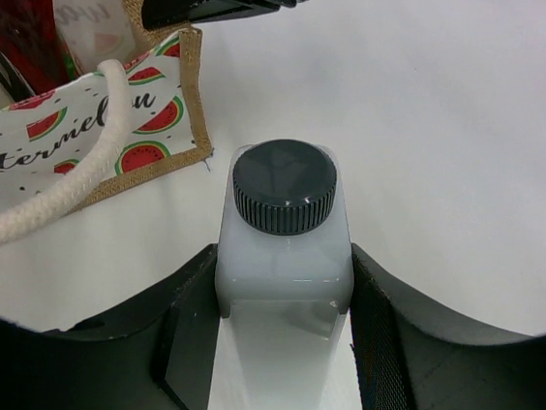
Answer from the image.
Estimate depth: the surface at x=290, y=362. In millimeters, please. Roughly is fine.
Approximately 155 mm

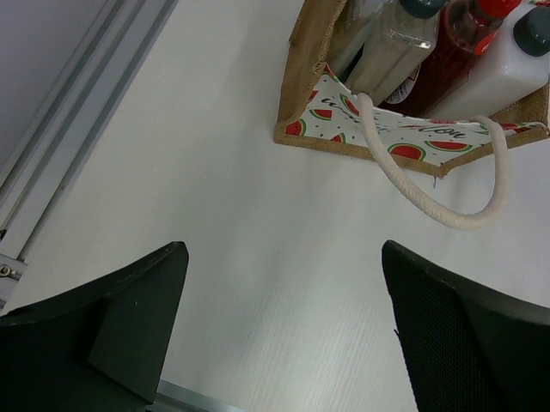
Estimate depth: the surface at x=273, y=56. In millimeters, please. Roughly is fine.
Approximately 412 mm

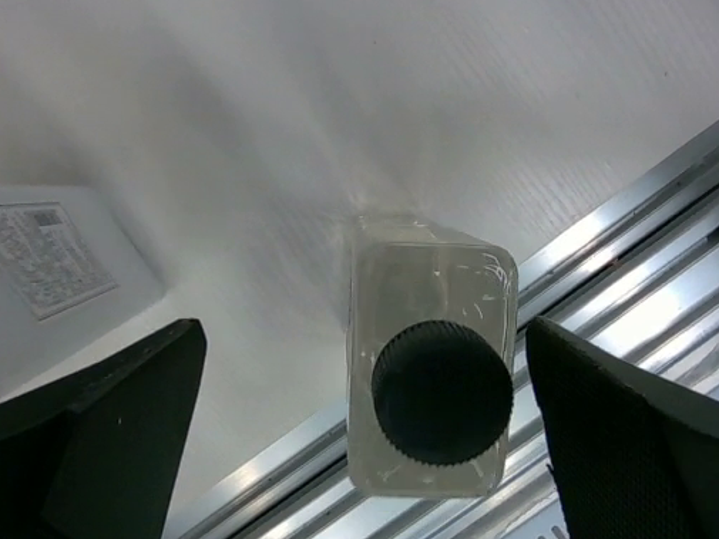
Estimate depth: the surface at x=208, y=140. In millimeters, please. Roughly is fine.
Approximately 298 mm

